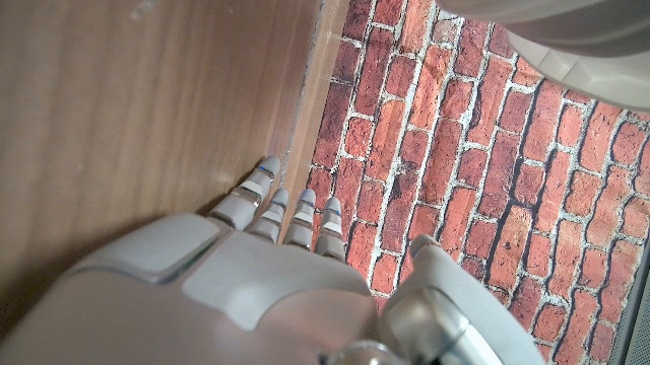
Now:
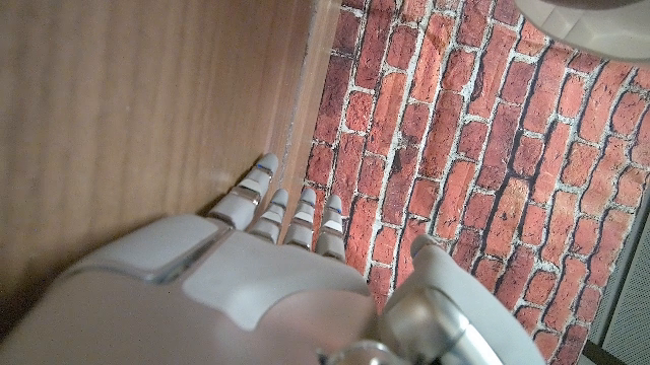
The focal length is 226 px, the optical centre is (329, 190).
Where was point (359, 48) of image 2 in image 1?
[358, 76]
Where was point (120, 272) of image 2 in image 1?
on the gripper
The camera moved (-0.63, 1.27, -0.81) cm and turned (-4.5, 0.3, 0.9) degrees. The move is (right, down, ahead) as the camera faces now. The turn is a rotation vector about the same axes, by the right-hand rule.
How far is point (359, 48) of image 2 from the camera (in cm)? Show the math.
Match in image 1: (358, 76)
Lens distortion: small, but non-square pixels can throw off triangulation
Depth ≈ 53.0 cm
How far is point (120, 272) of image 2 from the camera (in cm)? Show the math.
Match in image 1: it moves with the camera, so can't triangulate
Depth ≈ 5.0 cm
